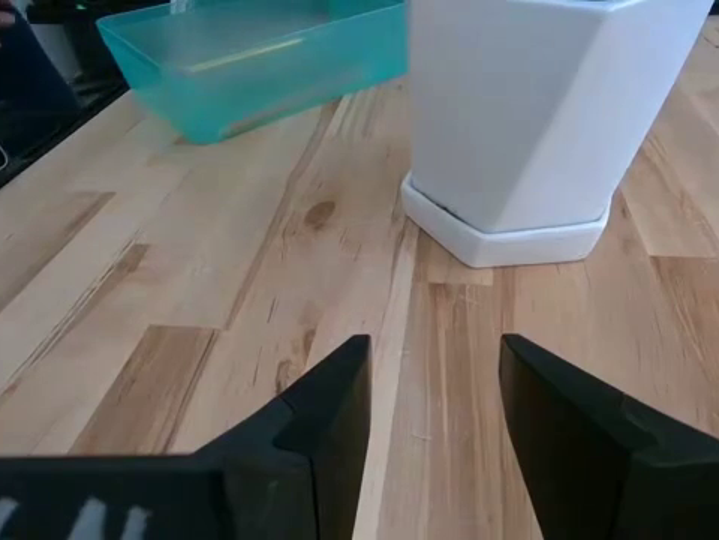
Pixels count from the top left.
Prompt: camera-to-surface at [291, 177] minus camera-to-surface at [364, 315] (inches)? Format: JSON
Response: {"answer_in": 4.2}

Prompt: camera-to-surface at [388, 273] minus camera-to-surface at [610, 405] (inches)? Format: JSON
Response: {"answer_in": 8.1}

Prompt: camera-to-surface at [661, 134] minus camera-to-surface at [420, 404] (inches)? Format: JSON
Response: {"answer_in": 6.0}

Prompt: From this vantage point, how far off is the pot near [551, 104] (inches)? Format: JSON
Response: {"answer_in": 7.6}

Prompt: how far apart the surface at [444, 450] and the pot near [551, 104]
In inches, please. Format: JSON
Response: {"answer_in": 5.8}

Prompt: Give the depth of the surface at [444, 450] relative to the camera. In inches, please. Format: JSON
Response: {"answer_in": 7.6}

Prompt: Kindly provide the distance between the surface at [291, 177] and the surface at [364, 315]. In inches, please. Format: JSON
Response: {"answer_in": 5.9}

